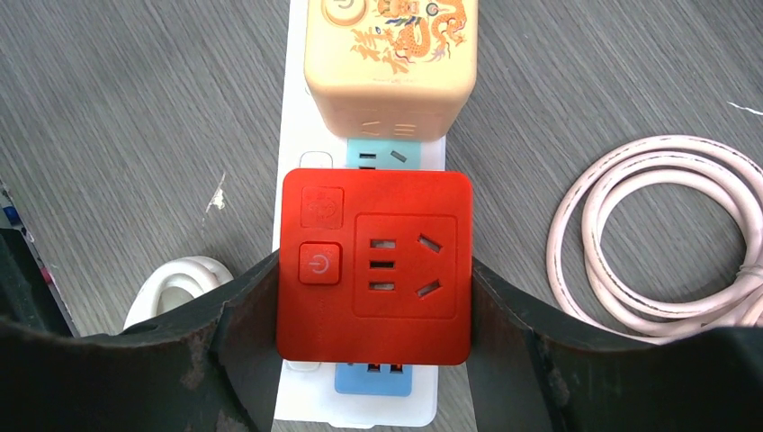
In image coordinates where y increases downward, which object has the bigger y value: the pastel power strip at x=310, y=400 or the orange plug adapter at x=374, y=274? The pastel power strip.
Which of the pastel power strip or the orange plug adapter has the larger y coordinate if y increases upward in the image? The orange plug adapter.
